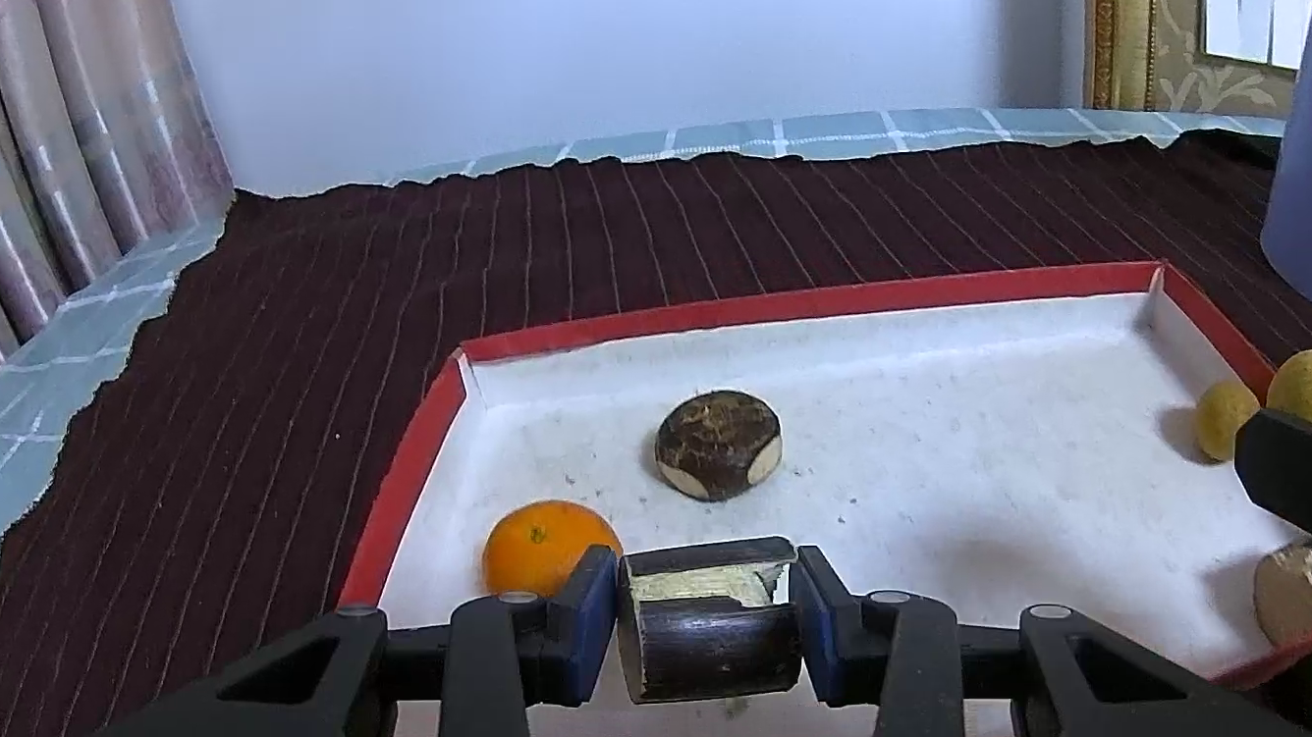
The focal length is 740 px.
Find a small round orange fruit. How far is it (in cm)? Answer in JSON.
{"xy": [538, 546], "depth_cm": 20.1}
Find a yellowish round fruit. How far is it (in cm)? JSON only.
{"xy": [1226, 403], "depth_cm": 21.8}
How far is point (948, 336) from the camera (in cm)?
29.3
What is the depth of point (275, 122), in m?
0.90
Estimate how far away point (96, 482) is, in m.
0.30
